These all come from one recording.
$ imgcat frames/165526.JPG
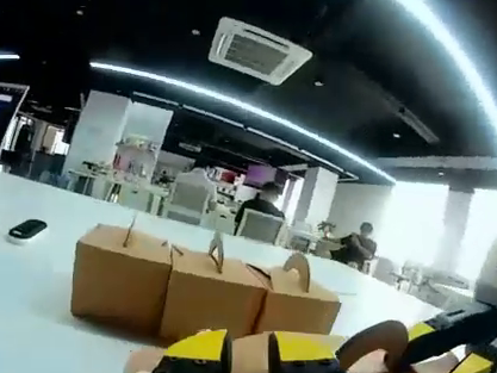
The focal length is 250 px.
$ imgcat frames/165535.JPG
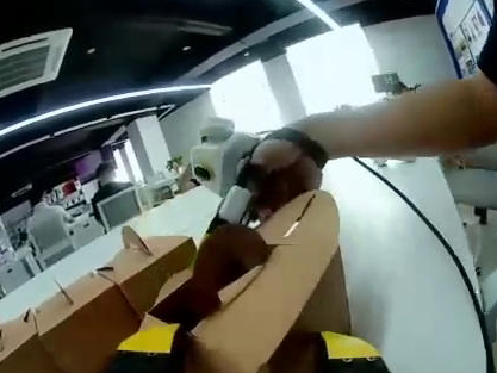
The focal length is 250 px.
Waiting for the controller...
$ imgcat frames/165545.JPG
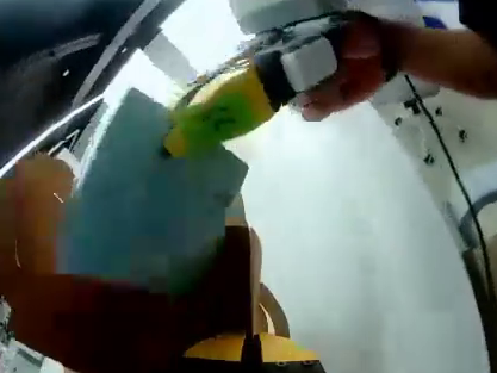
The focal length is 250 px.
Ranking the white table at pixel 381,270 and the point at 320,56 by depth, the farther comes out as the white table at pixel 381,270.
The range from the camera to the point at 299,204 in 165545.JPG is 1.1 feet.
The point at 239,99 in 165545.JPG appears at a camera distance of 0.3 feet.
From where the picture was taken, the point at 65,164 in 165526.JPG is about 12.9 feet away.
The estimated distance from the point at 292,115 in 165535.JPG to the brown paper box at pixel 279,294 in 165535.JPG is 14.7 feet.
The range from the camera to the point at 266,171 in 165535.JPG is 0.8 feet.
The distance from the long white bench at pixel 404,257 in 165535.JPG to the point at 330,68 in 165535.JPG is 13.9 feet.
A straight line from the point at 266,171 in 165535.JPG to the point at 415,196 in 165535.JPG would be 1.0 feet long.
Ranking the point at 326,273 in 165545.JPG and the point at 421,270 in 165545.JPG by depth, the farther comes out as the point at 326,273 in 165545.JPG.
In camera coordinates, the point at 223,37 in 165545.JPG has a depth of 11.7 feet.
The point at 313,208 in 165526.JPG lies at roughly 17.8 feet from the camera.
